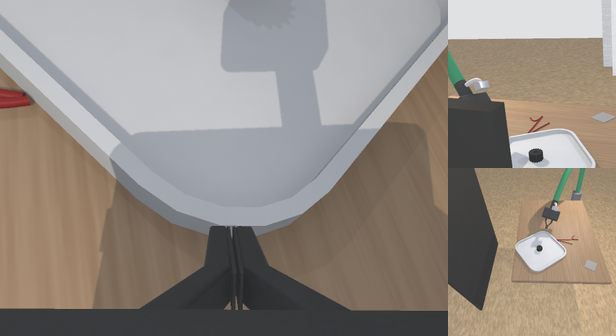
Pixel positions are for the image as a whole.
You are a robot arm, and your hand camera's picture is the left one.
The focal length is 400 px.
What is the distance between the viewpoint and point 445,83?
0.245 meters

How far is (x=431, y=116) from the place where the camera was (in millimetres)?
229

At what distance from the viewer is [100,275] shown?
0.480 feet

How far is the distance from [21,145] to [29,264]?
0.163ft

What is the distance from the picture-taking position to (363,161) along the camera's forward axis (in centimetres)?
20.2

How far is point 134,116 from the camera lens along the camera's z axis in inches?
6.97

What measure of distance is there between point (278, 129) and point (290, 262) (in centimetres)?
6.3

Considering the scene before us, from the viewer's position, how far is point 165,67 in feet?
0.637

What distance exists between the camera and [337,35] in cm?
23.7

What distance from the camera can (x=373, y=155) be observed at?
20.5cm

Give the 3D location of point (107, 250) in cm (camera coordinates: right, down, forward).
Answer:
(-4.4, 3.1, 15.1)

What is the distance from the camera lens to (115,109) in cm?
17.6

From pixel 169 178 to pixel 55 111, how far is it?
0.054 metres

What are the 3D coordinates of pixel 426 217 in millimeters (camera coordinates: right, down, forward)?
(96, 24, 196)

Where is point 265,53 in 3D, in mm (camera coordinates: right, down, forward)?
(22, -61, 215)
